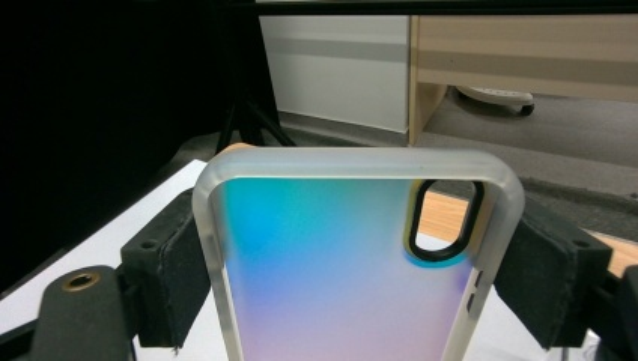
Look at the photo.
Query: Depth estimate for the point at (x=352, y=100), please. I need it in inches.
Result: 63.1 in.
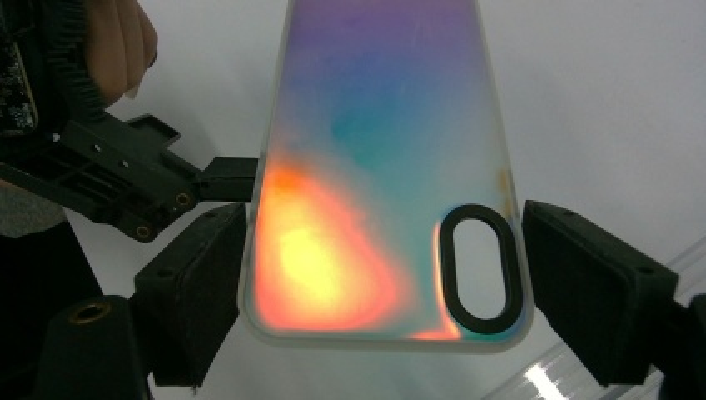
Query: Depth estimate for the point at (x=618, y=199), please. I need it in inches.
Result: 9.5 in.
